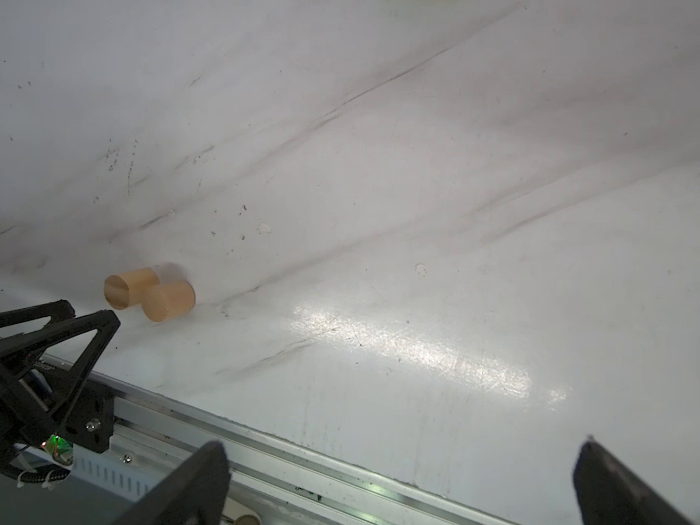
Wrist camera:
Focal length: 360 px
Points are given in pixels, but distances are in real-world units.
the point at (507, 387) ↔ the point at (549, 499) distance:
91 millimeters
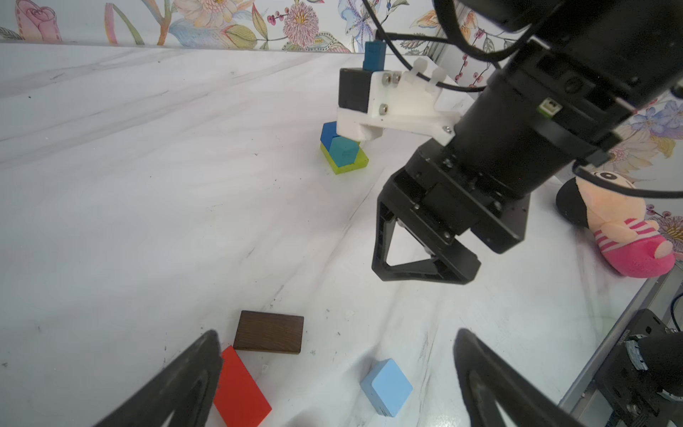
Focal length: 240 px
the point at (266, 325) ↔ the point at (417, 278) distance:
149 millimeters
